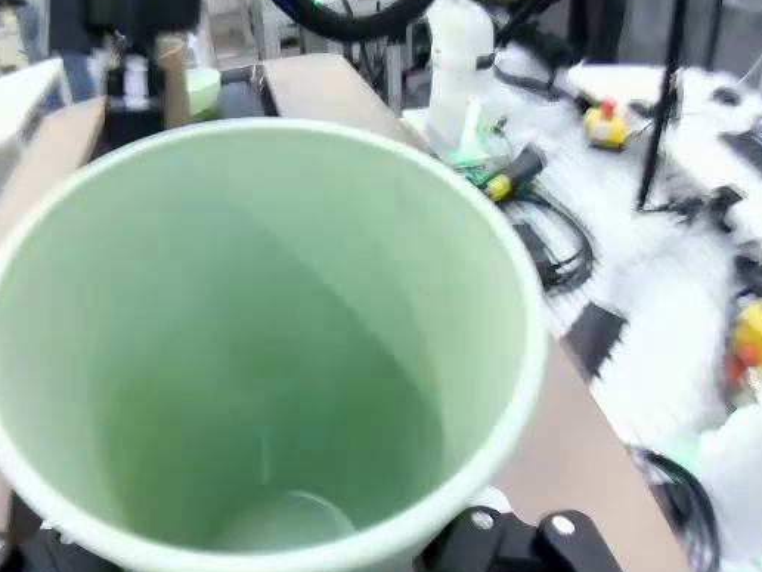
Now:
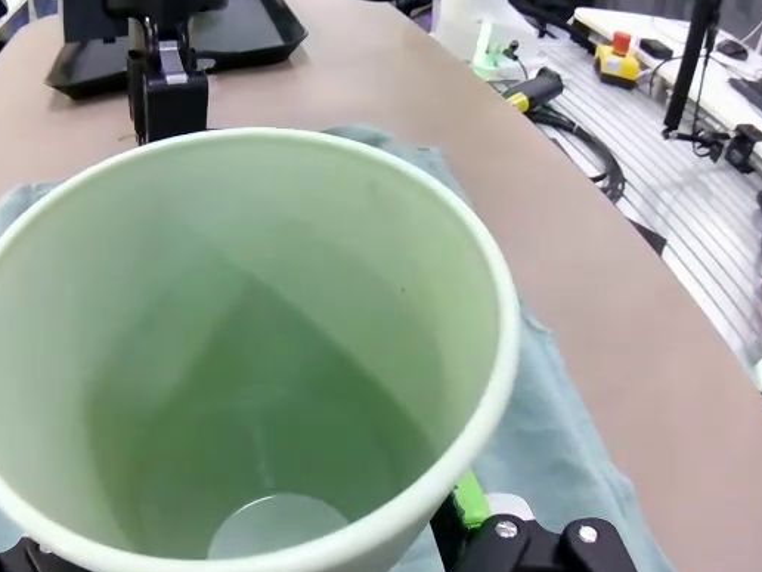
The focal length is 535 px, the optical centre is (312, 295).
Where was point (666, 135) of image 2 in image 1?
[640, 209]
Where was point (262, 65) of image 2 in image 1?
hidden
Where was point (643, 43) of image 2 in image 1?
[632, 104]
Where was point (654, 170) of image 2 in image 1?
[626, 245]
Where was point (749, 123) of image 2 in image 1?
[727, 184]
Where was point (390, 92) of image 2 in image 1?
hidden
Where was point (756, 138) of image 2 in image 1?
[733, 199]
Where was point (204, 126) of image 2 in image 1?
hidden
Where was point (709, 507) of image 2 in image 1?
out of view
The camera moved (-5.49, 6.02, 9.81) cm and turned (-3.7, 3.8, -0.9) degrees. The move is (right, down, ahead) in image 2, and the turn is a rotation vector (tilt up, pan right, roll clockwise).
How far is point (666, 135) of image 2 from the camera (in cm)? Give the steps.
Match in image 1: (640, 209)
Lens distortion: too large to triangulate
Depth ≈ 58.6 cm
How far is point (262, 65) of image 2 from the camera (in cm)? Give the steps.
Match in image 1: hidden, so can't triangulate
Depth ≈ 53.5 cm
